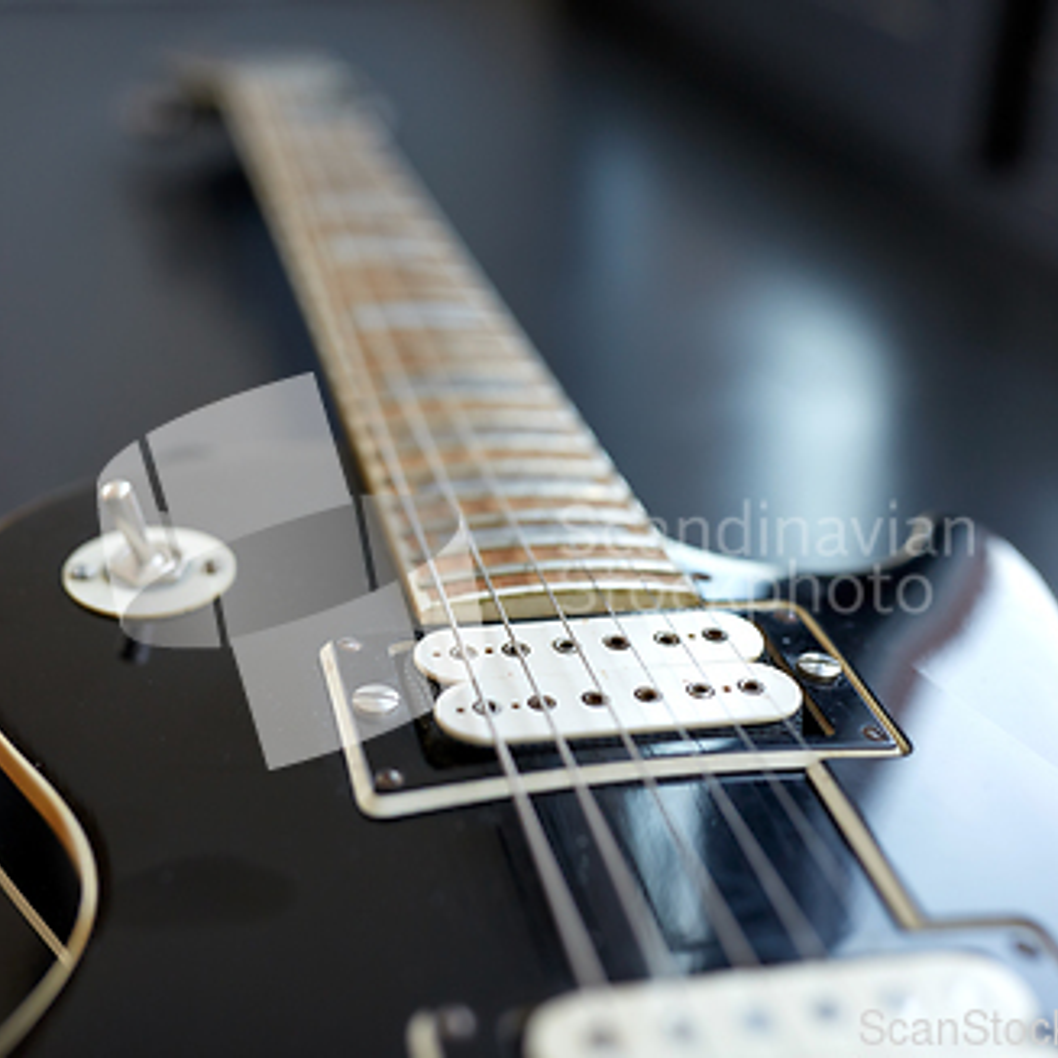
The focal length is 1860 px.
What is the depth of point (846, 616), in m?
0.496
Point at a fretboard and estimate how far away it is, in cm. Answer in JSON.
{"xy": [438, 376], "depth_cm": 65.6}
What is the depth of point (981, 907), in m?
0.392
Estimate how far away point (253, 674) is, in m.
0.467
